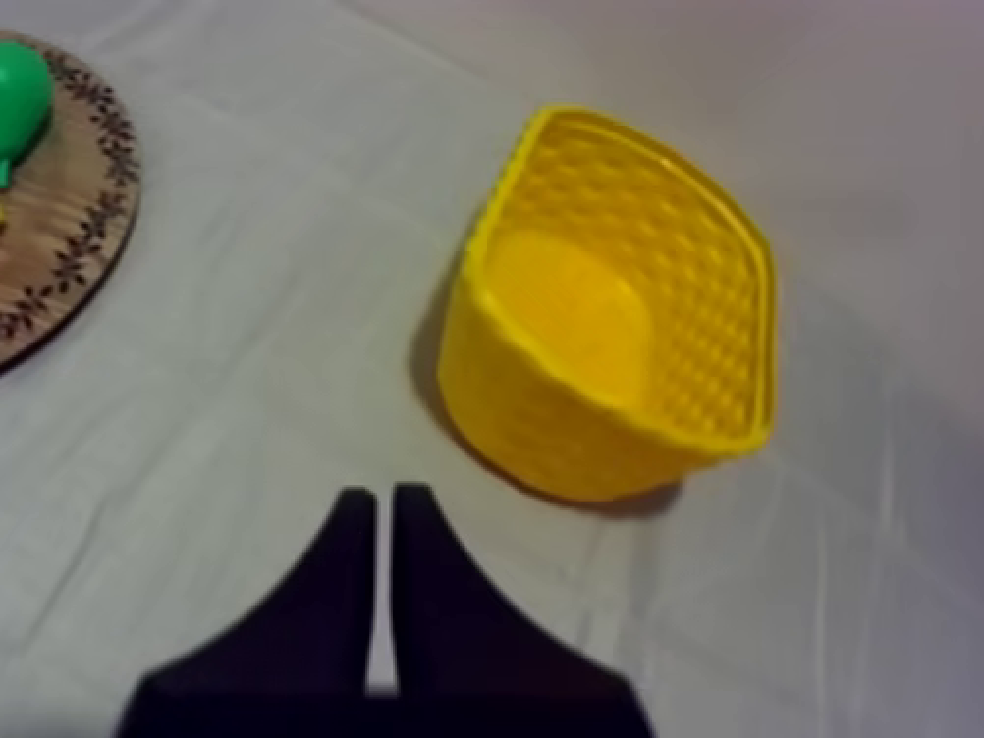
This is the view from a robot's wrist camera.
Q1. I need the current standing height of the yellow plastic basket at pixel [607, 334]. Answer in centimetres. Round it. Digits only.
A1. 11

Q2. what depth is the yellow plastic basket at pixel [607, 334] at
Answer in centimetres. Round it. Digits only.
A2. 49

